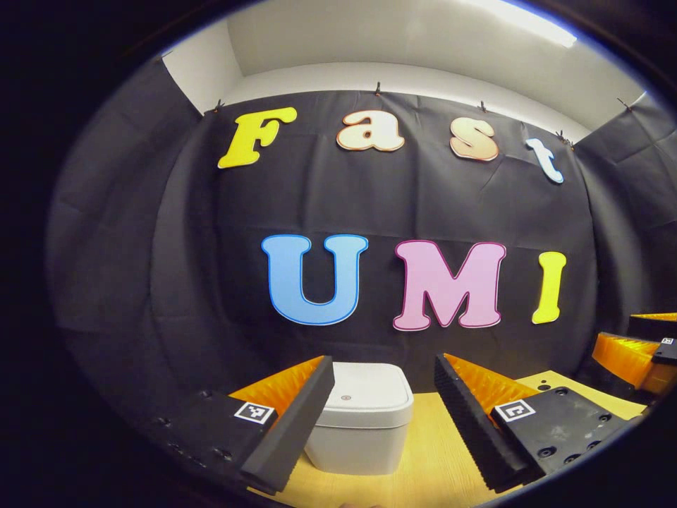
**I'd like the distance from the camera to the spot at (405,105). Round it. Tell me briefly.**
About 0.69 m.

**I'd like the distance from the camera to the spot at (358,247). Round it. Tell me briefly.**
About 0.65 m.

**I'd like the distance from the camera to the spot at (495,354). Round it. Tell me briefly.**
About 0.56 m.

**I'd like the distance from the camera to the spot at (370,155). Round it. Tell me briefly.**
About 0.68 m.

